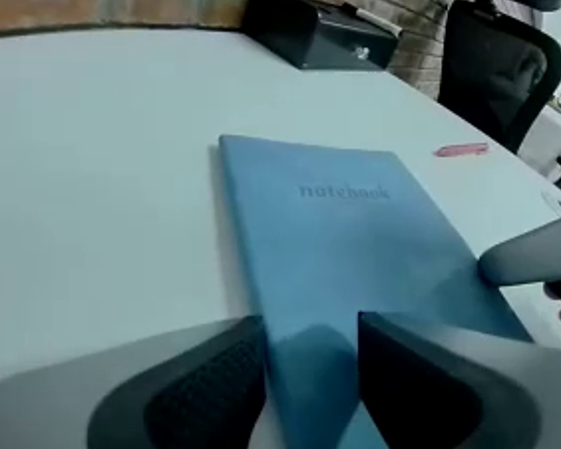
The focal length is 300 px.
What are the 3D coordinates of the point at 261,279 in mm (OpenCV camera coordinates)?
(-8, 23, 125)

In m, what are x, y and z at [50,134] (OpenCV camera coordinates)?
(-0.143, -0.050, 0.158)

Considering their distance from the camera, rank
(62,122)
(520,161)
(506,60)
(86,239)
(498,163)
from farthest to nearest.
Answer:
(506,60) → (520,161) → (498,163) → (62,122) → (86,239)

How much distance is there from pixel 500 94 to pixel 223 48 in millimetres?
769

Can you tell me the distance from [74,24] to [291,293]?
362 mm

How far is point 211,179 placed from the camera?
0.174m

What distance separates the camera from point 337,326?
121 millimetres

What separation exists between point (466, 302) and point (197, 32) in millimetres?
423

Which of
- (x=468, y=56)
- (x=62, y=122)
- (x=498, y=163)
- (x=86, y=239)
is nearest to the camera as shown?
(x=86, y=239)

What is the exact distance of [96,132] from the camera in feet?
0.562

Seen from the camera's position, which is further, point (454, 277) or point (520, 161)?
point (520, 161)

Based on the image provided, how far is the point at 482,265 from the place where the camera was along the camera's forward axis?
14.4 cm

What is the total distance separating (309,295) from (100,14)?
1.207ft

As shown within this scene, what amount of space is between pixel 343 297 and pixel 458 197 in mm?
189

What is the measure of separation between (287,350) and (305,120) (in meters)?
0.205

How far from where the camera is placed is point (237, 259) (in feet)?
0.458

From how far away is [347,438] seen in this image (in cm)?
10.1

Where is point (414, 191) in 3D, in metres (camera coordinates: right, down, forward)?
(0.082, -0.018, 0.172)

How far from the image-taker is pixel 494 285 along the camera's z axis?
143 mm

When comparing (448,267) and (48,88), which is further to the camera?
(48,88)

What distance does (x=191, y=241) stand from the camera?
14.4 cm

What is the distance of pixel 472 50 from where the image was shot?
2.270 ft

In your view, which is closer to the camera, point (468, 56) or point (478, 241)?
point (478, 241)
